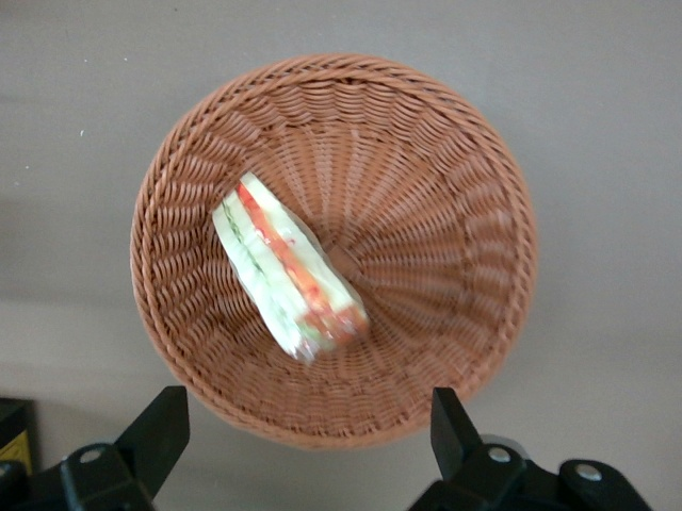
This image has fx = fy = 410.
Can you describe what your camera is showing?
A wrapped sandwich lies in a round woven basket on a grey surface, with black gripper fingers at the bottom edge.
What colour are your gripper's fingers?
Black.
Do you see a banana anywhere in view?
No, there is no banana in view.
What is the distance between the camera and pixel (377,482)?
about 15.8 inches
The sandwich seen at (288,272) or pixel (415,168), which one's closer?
the sandwich seen at (288,272)
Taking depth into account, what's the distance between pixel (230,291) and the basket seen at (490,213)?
about 8.4 inches
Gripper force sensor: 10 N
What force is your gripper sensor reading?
The gripper force sensor reads 10 N.
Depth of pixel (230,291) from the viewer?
about 13.5 inches
